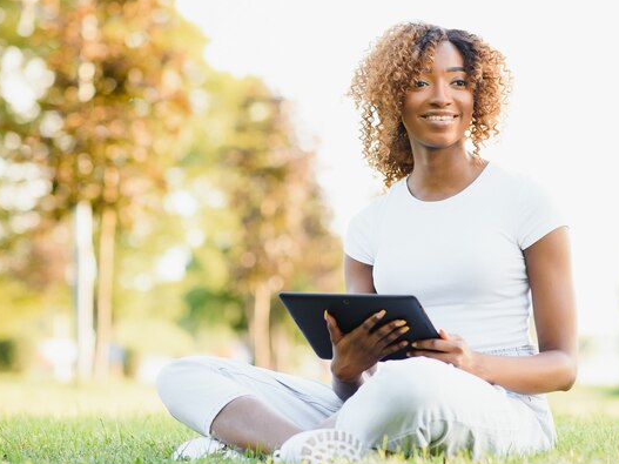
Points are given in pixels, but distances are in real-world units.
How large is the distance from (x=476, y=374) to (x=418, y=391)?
12.9 inches

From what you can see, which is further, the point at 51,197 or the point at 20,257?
the point at 20,257

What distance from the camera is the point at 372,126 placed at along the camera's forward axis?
4831 millimetres

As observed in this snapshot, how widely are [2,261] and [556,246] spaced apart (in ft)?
82.8

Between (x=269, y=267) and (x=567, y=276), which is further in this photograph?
(x=269, y=267)

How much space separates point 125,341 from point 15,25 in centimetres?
1539

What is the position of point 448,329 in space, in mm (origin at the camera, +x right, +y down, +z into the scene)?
(554, 389, 3902)

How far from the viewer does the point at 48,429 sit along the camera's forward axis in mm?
5582

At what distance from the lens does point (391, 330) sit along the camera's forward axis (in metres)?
3.48

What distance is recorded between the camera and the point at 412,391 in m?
3.28

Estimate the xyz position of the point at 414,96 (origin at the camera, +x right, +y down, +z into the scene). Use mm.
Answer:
(449, -580, 4196)

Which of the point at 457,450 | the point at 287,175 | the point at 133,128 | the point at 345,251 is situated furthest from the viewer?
the point at 287,175

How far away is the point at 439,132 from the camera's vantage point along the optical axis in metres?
4.13

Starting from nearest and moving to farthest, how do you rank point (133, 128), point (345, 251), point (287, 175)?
1. point (345, 251)
2. point (133, 128)
3. point (287, 175)

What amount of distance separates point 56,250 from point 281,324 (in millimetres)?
8741

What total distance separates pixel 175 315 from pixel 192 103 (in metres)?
19.2

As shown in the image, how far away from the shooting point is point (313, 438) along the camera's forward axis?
341 centimetres

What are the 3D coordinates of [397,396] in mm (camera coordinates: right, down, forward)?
(298, 556, 3303)

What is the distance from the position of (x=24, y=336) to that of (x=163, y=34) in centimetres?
1296

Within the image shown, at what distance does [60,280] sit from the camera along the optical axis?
2740cm

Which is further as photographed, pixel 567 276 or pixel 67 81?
pixel 67 81

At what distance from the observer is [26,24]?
19.4 m

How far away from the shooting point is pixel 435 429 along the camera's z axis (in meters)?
3.41
